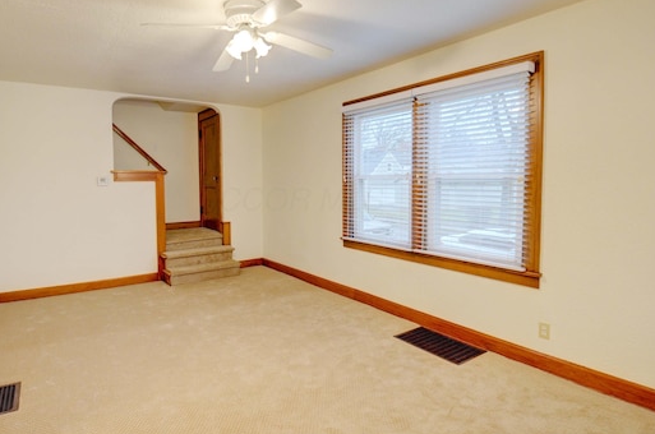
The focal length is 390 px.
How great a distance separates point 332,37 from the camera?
2946 mm

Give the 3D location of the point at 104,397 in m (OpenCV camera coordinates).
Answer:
(-1.37, 1.10, 2.35)

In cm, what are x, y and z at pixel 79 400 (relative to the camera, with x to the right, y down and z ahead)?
(-149, 110, 231)

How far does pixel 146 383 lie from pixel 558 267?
9.26 feet

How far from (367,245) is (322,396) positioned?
199cm

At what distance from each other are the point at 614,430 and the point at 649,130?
163cm

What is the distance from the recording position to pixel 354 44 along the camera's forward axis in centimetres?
311

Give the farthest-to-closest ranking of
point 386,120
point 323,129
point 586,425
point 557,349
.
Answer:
point 323,129 → point 386,120 → point 557,349 → point 586,425

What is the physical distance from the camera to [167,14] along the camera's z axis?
242cm

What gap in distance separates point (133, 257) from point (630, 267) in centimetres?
491

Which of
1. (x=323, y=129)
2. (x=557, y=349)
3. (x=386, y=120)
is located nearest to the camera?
(x=557, y=349)

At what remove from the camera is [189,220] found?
6.51 m

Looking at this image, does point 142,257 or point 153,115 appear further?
point 153,115

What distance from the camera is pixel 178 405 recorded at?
89.9 inches

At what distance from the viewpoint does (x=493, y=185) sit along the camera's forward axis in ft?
9.94

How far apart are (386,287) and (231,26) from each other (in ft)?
9.10

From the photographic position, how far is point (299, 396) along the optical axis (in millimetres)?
2420

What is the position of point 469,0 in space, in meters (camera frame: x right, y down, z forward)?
(0.86, -1.33, 2.40)

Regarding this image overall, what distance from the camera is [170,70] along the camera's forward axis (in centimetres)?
367

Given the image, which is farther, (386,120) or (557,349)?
(386,120)

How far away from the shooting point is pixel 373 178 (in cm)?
408

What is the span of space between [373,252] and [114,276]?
3223mm
